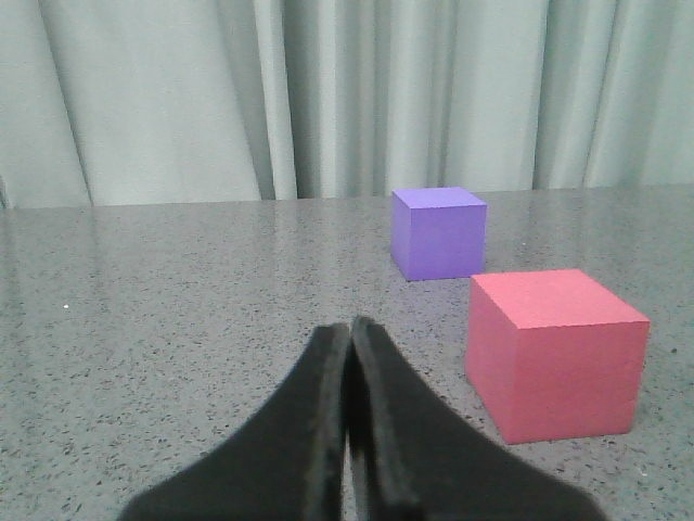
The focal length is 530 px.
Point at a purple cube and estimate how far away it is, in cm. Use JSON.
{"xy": [437, 232], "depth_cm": 40.4}
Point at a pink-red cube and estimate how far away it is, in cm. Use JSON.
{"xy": [555, 355], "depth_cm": 23.0}
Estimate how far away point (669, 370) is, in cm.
29.6
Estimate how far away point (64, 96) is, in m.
0.597
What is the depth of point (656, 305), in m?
0.372
